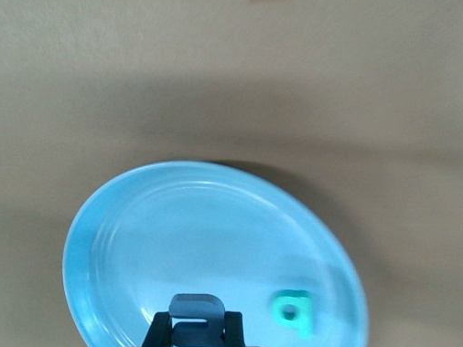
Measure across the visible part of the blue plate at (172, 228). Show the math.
Real size: about 18.3 cm
Edges: (63, 256), (356, 274)
Size in pixels = sqrt((356 - 63)^2 + (274 - 256)^2) = 294 px
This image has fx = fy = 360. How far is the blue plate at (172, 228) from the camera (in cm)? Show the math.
Depth = focal length * real size / size in pixels = 360 * 18.3 / 294 = 22.4 cm
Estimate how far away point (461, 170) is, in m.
0.18
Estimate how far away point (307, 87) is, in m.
0.18
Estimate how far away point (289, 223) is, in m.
0.20
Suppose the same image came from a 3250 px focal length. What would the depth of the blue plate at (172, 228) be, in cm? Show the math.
Depth = focal length * real size / size in pixels = 3250 * 18.3 / 294 = 202.3 cm
